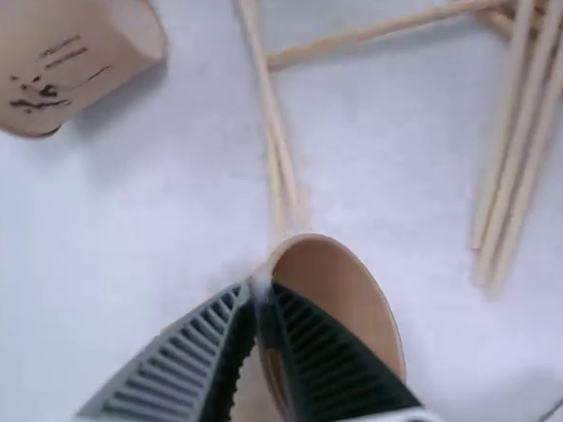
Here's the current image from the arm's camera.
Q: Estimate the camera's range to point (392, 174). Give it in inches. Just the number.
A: 7.9
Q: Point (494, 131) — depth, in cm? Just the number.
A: 18.3
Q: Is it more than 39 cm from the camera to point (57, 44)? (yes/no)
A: no
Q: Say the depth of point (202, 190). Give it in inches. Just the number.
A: 9.6
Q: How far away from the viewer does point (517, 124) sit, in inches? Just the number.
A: 7.0
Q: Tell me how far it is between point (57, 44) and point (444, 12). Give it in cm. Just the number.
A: 17.1
